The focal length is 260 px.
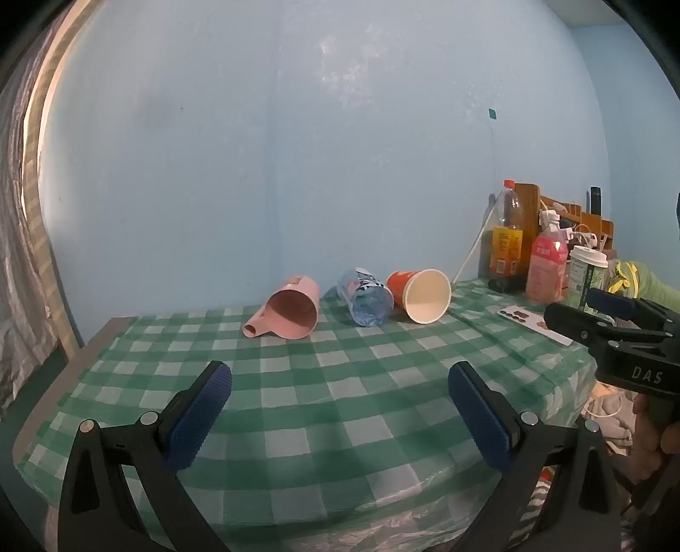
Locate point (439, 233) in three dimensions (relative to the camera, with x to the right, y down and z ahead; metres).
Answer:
(0.232, -0.121, 0.565)

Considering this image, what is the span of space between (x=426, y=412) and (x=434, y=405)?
0.047ft

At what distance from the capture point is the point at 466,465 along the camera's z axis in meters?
0.151

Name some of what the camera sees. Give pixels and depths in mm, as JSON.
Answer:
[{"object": "handle", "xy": [262, 323], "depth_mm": 354}, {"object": "blue printed cup", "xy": [366, 296], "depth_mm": 387}]

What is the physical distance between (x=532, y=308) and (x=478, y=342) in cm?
21.2

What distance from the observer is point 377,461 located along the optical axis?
0.166m

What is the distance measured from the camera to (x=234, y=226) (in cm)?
43.4

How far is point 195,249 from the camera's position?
42.2 centimetres

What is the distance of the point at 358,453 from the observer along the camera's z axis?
0.576ft

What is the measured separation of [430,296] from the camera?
1.448ft

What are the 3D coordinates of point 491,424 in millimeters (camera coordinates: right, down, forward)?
(49, 45, 65)

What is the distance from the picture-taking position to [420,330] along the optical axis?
1.248 ft

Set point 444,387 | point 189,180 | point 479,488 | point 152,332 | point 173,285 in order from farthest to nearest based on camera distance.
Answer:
point 173,285 → point 189,180 → point 152,332 → point 444,387 → point 479,488

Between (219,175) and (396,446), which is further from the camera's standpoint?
(219,175)

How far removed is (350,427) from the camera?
20.4 cm

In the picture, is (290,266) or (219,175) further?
(290,266)

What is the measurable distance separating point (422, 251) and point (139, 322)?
603 millimetres

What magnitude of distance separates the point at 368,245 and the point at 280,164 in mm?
234
